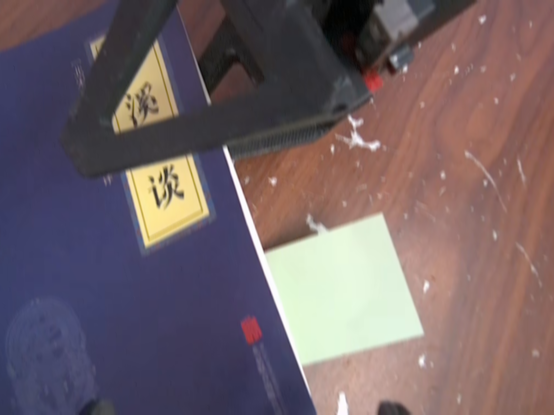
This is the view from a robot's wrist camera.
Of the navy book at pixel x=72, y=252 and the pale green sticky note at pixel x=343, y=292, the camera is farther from the pale green sticky note.
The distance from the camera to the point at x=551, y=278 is 0.23 meters.
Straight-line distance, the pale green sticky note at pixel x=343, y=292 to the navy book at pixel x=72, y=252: 0.13 meters.
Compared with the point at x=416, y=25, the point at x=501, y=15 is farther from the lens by 0.18 meters.
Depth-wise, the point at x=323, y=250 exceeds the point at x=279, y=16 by 0.11 meters.
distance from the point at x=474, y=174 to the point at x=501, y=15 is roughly 0.12 meters
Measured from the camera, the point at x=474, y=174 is 0.23 meters away.
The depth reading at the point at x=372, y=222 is 0.20 meters.
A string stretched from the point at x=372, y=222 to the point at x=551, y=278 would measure 0.11 meters.
